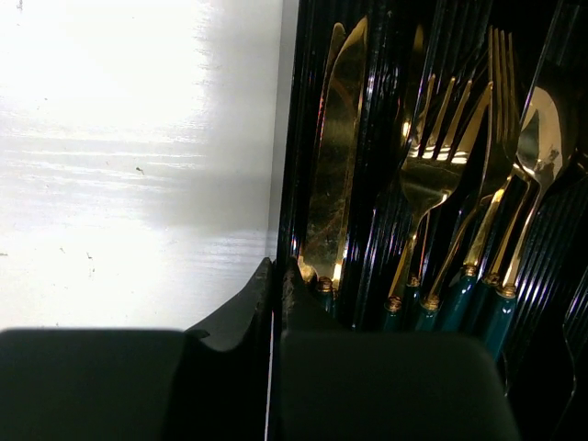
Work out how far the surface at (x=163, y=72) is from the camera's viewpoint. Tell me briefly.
0.140 meters, roughly.
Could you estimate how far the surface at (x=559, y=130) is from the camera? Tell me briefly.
0.137 meters, roughly.
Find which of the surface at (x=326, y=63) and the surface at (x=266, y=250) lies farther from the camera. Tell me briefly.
It's the surface at (x=266, y=250).
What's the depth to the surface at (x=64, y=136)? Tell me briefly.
Close to 0.143 meters.
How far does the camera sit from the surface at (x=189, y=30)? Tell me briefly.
It's 0.136 meters away.
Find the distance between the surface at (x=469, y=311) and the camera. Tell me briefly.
I'd estimate 0.166 meters.
